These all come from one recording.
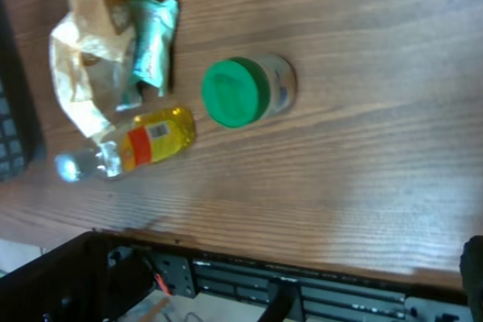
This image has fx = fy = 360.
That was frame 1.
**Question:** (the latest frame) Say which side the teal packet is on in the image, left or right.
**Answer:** Left

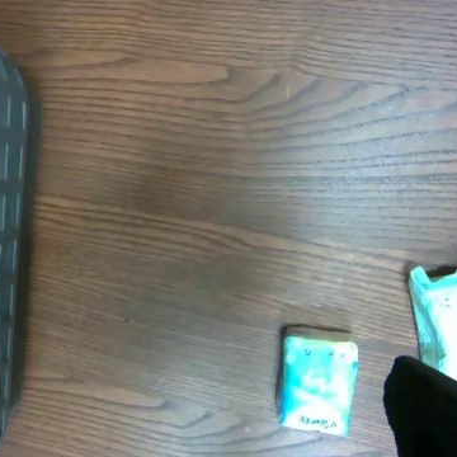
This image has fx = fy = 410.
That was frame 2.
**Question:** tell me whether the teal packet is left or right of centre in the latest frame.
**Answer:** Right

